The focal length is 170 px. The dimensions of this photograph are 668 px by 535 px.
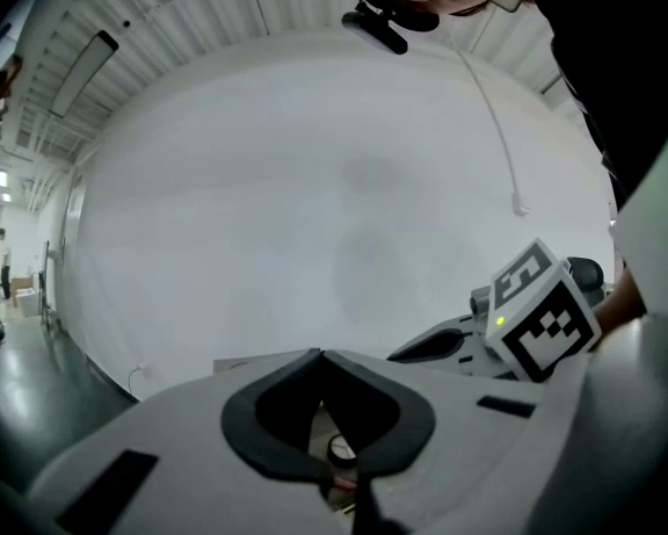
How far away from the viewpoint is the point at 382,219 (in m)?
0.55

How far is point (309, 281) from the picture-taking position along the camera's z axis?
1.796ft

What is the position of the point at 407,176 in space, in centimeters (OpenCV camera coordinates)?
(26.0, -31.3, 55.0)

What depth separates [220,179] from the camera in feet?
1.82

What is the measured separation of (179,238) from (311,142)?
647mm

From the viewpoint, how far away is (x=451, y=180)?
548mm

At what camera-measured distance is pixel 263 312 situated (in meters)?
0.55

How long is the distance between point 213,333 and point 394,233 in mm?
736

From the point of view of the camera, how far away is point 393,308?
54.4 centimetres

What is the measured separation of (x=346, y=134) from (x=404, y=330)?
2.358ft

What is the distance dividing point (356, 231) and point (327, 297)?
0.23m

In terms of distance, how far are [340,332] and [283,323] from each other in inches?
7.40

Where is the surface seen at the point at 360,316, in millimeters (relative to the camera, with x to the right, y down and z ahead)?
(84, 155, 544)

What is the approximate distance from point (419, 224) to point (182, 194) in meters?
0.94

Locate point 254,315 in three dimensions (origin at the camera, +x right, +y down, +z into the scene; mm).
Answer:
(-268, 163, 546)

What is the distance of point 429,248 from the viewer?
54.6 centimetres

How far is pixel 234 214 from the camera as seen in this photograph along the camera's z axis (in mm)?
552

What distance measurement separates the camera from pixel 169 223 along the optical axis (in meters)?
0.55
